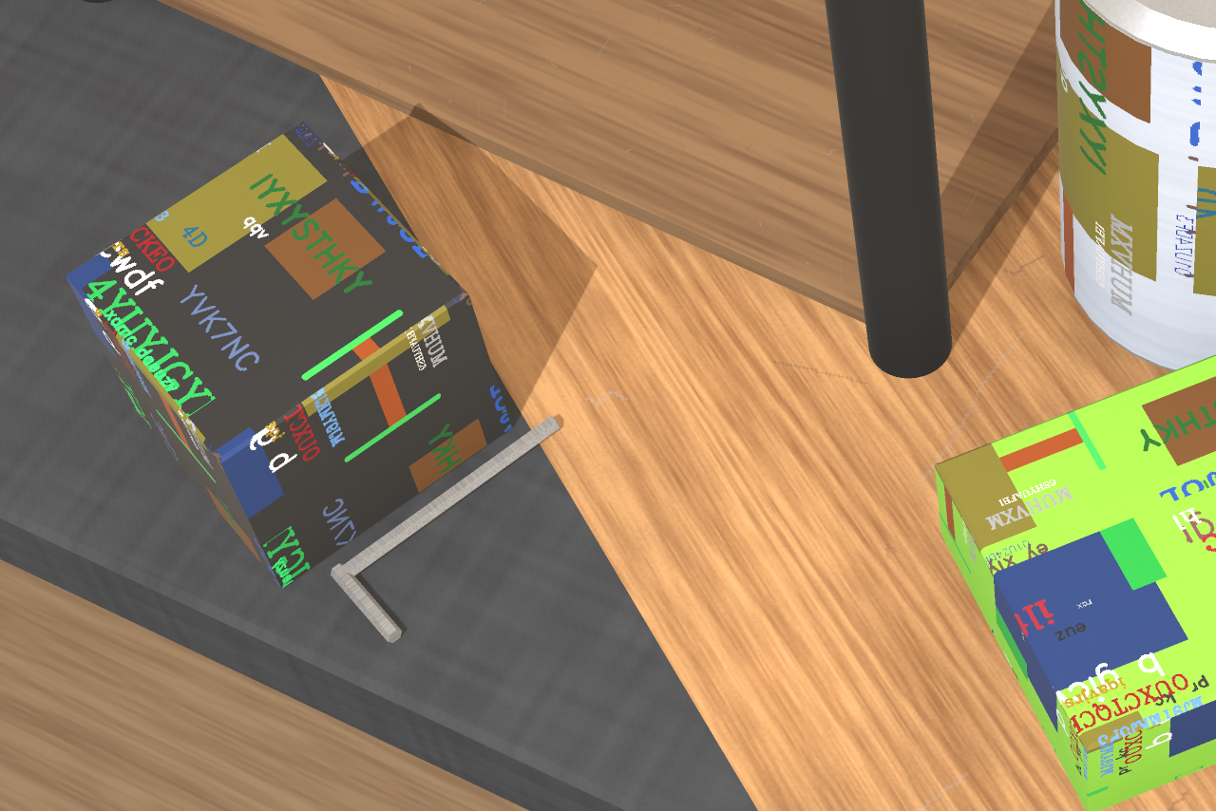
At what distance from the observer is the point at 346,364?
22.07 inches

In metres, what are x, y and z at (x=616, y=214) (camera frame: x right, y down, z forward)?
(0.002, -0.044, 0.638)

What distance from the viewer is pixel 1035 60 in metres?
0.638

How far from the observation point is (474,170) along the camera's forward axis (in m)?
0.652

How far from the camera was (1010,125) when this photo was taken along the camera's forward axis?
0.628 m

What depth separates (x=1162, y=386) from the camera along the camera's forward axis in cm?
55.4

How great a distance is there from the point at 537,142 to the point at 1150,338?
155mm

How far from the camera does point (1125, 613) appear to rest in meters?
0.527

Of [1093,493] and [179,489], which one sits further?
[179,489]

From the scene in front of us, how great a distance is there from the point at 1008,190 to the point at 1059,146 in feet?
0.147

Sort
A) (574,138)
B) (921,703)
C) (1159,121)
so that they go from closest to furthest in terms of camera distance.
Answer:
(1159,121), (921,703), (574,138)

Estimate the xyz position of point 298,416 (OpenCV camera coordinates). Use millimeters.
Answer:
(-63, 2, 558)

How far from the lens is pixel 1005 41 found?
2.108 ft

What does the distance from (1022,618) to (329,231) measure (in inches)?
6.59

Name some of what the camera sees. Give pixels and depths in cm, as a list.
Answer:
- box (294, 350): 56.5 cm

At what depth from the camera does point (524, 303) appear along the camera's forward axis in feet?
2.058

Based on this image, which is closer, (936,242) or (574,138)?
(936,242)

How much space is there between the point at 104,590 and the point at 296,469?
76 millimetres
